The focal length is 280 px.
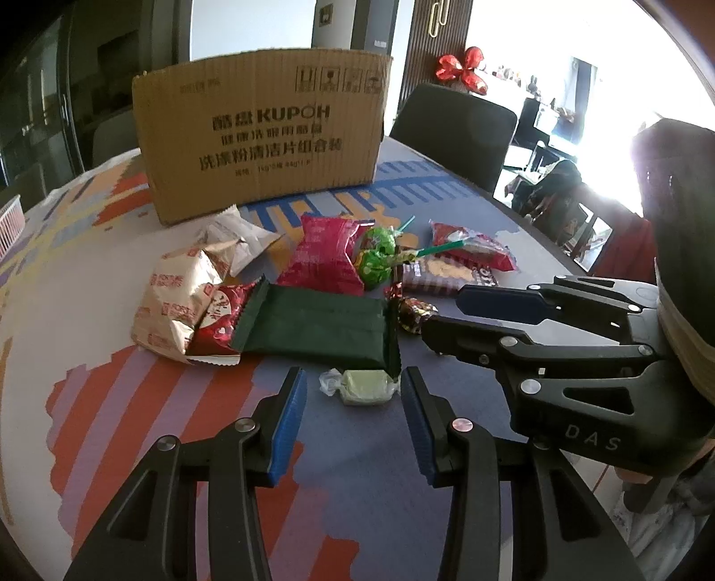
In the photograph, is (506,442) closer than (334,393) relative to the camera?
Yes

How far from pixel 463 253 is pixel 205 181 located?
22.9 centimetres

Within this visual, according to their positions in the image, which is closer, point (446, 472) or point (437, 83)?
point (446, 472)

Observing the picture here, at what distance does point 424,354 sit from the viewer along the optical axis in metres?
0.154

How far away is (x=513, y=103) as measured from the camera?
2311mm

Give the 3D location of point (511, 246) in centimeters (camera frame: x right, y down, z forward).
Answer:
(16.3, -5.9, 24.7)

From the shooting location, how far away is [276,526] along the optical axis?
0.288ft

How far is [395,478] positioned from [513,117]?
0.788 metres

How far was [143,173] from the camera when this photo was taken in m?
0.313

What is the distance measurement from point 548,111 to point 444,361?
13.013 ft

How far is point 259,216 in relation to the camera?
0.232m

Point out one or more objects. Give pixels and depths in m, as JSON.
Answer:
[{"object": "pale green candy", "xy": [364, 387], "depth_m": 0.130}]

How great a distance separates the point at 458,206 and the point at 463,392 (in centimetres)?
22.3

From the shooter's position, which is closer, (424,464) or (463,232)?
(424,464)

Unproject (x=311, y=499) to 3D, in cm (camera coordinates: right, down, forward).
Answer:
(-1.9, 8.7, 9.8)

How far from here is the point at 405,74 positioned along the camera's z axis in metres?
1.794

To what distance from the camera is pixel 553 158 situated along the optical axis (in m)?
2.469

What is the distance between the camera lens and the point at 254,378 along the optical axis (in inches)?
5.32
